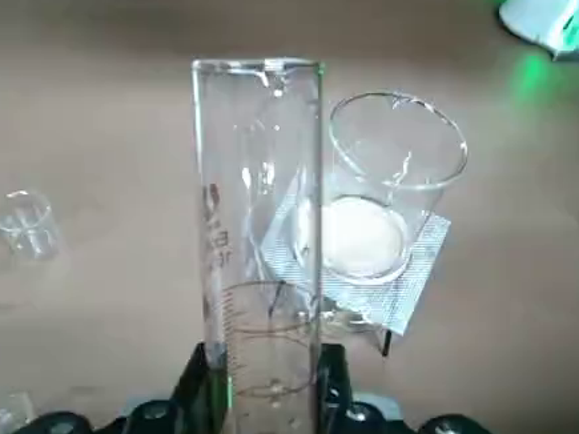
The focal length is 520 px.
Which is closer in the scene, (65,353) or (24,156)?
(65,353)

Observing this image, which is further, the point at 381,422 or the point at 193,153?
the point at 193,153

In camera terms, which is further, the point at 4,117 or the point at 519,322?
the point at 4,117

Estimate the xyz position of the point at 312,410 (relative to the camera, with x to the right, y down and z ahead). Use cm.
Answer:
(0.6, 5.1, 13.7)

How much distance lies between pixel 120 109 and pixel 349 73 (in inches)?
13.18

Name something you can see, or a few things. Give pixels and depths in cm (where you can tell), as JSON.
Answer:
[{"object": "cylinder", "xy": [258, 260], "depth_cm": 12.4}, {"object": "beaker", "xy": [384, 187]}]

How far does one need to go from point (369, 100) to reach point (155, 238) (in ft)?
0.983

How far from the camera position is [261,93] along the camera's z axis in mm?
114

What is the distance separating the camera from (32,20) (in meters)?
0.765

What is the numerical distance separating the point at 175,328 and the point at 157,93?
34.5 centimetres

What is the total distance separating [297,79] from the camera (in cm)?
11.3

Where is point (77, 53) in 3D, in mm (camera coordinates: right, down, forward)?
(-301, -232, 730)

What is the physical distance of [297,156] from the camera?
0.118 metres

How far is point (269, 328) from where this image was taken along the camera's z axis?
0.423 feet

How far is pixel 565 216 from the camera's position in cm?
64.6

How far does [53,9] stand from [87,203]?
394 millimetres

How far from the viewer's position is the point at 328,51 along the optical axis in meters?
0.801

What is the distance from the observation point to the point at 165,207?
585mm
